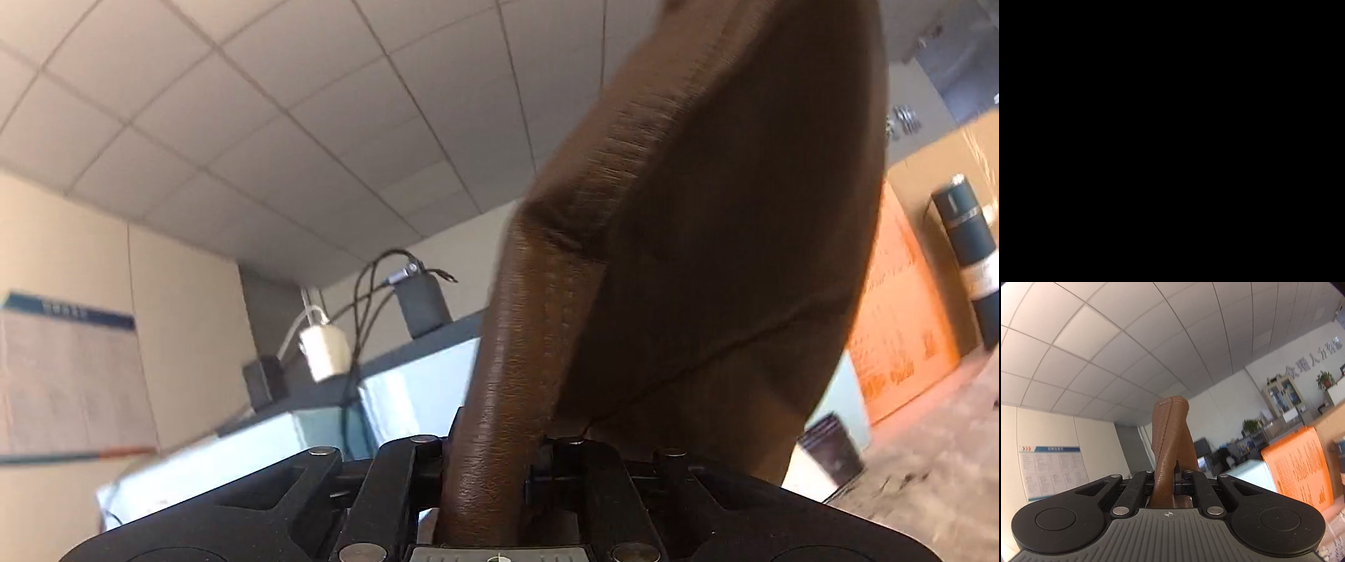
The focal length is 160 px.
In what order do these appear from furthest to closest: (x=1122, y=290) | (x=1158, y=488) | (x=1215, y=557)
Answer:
(x=1122, y=290)
(x=1158, y=488)
(x=1215, y=557)

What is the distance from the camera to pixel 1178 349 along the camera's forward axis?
7.586 ft

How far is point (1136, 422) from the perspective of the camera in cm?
437.0

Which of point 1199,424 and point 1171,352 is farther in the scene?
point 1199,424

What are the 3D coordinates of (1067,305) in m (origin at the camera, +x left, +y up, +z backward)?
(0.934, 1.116, -0.960)

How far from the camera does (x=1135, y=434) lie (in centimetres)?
437.1

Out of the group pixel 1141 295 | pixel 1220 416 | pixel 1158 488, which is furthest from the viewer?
pixel 1220 416

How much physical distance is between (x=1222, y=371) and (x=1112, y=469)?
327.7cm

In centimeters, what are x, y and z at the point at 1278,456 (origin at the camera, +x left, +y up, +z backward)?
(-33.4, -9.3, -39.2)

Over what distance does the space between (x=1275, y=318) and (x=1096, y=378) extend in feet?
11.273

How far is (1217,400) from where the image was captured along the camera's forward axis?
4.027 m

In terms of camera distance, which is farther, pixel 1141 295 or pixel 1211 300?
pixel 1211 300

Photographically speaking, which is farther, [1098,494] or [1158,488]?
[1158,488]

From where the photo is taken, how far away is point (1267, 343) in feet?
9.407

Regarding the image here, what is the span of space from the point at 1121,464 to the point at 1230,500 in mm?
3507

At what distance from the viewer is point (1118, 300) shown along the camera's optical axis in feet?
3.850

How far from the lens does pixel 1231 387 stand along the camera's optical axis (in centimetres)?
389.4

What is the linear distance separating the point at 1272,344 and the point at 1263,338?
2.036 feet

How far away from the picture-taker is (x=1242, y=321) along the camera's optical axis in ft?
6.711

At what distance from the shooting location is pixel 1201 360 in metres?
2.829

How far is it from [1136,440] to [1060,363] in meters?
3.009

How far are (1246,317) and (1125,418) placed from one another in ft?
11.080

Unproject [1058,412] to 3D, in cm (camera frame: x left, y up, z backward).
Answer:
(196.0, 22.1, -238.2)
